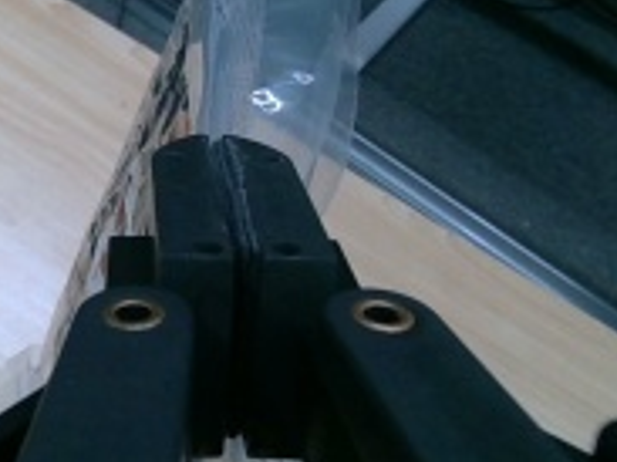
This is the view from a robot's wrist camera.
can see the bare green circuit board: No
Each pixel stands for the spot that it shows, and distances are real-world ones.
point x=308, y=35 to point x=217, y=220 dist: 3.2 inches
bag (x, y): x=271, y=45
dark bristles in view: No
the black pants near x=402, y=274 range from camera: Not found
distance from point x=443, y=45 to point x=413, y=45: 2.7 inches
